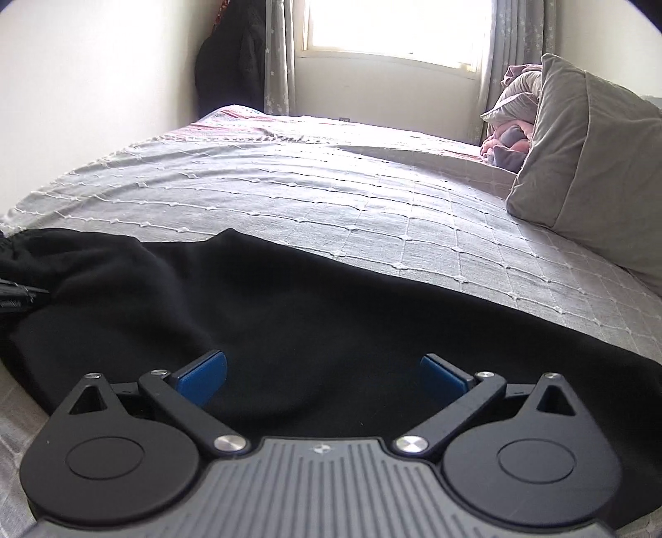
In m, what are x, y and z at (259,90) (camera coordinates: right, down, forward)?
(-0.436, -1.368, 1.855)

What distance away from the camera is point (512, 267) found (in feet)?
1.18

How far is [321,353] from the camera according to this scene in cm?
23.0

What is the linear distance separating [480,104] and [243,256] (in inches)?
86.61

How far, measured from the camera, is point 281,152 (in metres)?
0.76

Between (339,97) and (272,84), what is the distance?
49.9 centimetres

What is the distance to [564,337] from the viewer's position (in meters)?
0.24

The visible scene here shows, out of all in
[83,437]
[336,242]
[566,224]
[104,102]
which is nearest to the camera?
[83,437]

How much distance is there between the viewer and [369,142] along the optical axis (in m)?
0.91

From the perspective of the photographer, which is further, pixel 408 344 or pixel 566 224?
pixel 566 224

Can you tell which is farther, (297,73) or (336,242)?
(297,73)

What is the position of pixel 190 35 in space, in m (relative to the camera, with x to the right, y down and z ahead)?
(-0.893, -1.691, 1.456)

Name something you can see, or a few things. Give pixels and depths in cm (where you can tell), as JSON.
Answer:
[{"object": "pants", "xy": [289, 311], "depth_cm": 25.9}, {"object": "pillow", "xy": [591, 165]}]

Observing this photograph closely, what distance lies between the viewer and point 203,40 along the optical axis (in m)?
1.60

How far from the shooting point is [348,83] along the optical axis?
6.142ft

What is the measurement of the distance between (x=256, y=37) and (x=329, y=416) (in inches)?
93.55

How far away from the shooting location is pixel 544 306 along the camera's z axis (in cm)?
29.6

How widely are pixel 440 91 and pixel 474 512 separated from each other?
2355mm
